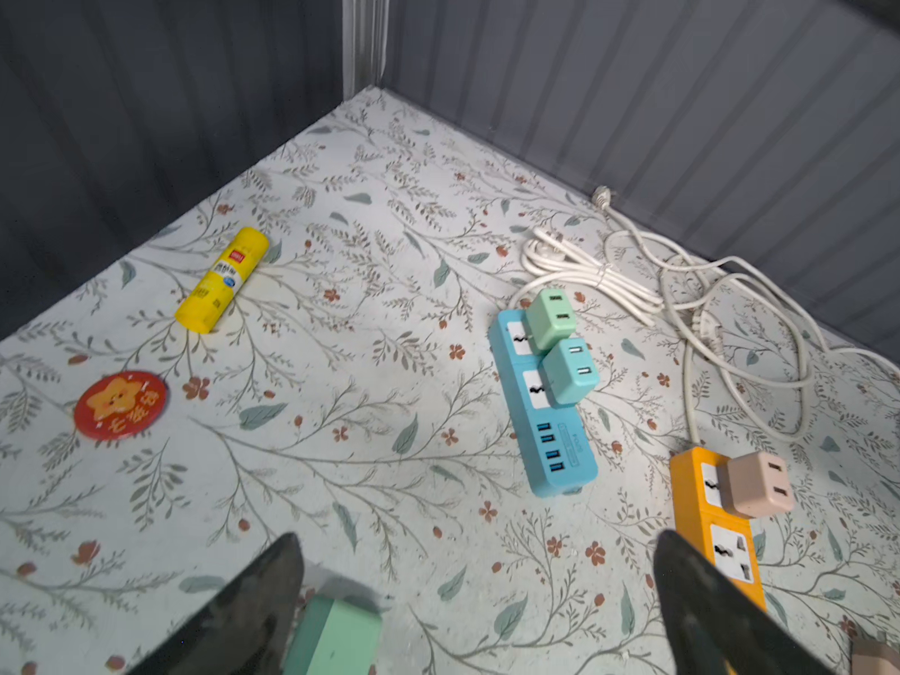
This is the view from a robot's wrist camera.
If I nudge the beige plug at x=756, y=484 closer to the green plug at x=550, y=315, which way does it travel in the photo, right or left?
Left
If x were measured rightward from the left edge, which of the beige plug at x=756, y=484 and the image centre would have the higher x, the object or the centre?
The object
